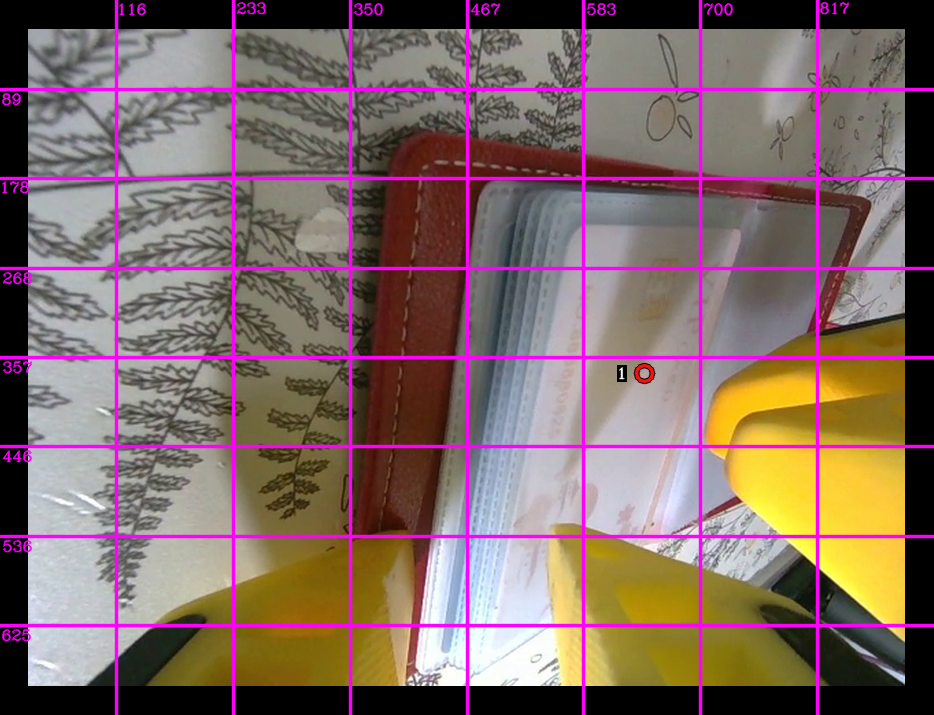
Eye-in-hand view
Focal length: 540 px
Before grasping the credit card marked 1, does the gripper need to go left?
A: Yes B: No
B

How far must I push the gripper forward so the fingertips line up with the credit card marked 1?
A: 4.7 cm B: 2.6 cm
B

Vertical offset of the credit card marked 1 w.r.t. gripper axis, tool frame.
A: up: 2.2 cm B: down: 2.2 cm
A

